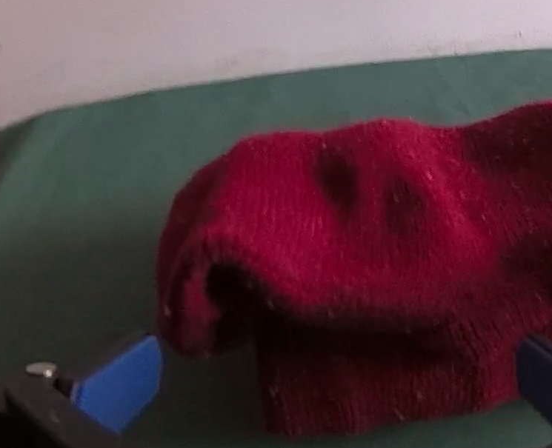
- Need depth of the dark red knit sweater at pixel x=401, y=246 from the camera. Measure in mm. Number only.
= 202
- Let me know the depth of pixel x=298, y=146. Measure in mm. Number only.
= 246
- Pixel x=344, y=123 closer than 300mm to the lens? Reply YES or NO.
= NO
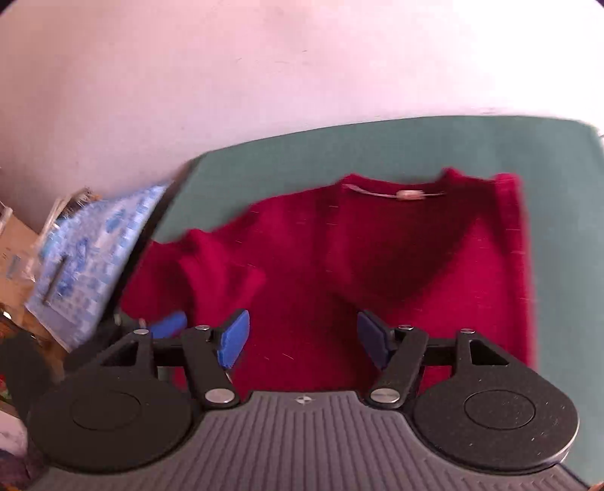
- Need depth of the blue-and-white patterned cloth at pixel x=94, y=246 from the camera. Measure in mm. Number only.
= 549
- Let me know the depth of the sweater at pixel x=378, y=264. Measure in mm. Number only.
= 269
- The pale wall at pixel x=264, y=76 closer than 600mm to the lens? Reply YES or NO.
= YES
